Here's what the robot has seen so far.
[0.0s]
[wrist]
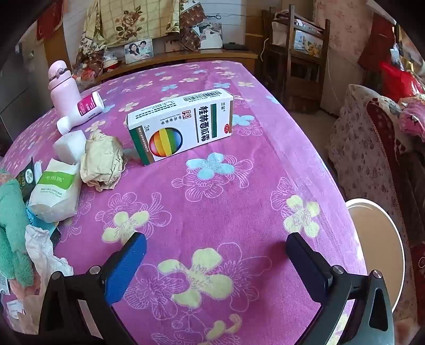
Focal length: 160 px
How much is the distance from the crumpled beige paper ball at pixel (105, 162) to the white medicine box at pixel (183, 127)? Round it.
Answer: 8 centimetres.
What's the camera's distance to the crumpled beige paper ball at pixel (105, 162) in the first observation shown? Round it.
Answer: 12 centimetres.
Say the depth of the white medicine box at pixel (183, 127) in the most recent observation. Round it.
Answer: 15 centimetres.
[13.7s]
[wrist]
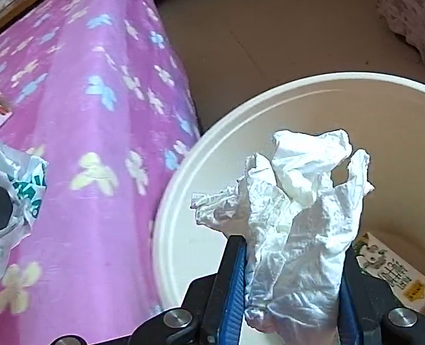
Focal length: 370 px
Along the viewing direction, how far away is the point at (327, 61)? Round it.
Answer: 88 centimetres.
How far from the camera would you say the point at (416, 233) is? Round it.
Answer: 38 centimetres.
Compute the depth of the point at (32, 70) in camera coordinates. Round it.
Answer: 41 centimetres.
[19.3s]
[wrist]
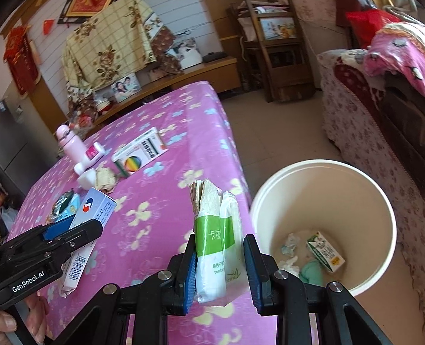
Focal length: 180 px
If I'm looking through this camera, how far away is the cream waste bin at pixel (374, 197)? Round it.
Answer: 24 centimetres.
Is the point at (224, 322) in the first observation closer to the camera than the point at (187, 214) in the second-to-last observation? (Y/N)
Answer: Y.
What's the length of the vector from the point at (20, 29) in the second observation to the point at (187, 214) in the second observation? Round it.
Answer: 59 centimetres.
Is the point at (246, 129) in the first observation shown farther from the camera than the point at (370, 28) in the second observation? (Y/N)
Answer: N.
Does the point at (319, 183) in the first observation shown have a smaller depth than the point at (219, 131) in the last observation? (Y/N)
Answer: Y.
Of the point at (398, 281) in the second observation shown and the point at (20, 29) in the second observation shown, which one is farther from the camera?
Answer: The point at (20, 29) in the second observation shown.
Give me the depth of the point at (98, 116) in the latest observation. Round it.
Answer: 139 centimetres.
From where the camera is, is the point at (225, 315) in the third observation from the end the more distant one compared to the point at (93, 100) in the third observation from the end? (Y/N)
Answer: N.
